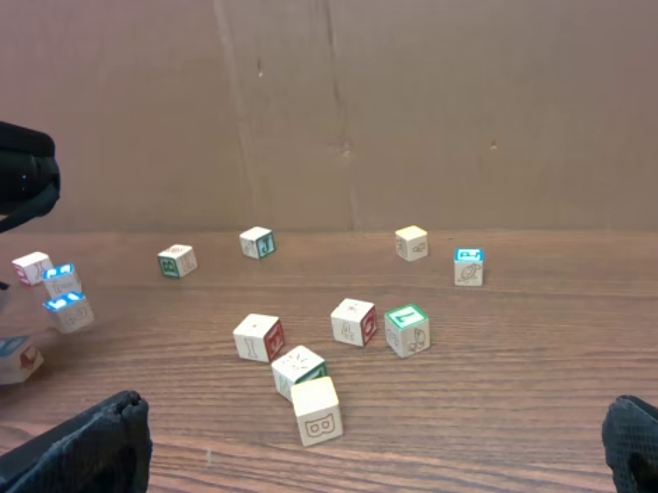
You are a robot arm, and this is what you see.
In which direction and by how much should the end effector translate sideways to align with the blue-faced cube at (x=468, y=257) in millimetres? No need to be exact. Tell me briefly.
Probably 82 millimeters right.
Along the tool's pointing axis, how far past the tip is the blue-faced cube at (x=468, y=257) in millimetres? No need to be exact. Tell me briefly.
Approx. 365 millimeters.
